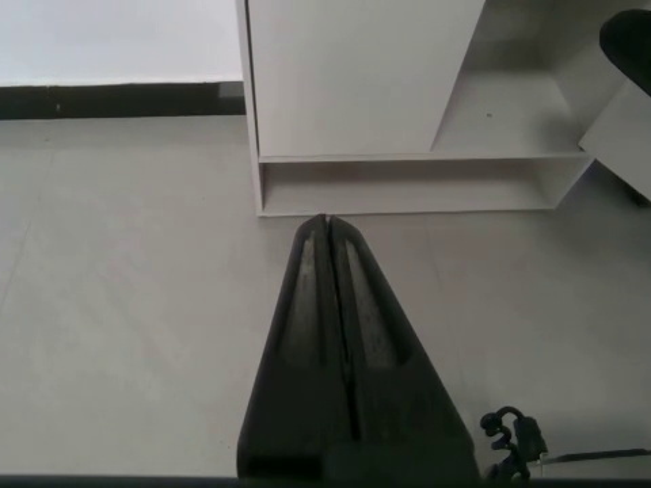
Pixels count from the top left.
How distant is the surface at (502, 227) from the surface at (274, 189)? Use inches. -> 13.2
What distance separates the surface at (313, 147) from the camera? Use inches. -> 20.6
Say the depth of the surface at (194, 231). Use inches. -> 24.3
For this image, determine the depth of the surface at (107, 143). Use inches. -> 27.4
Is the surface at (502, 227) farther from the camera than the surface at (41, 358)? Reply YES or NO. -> YES
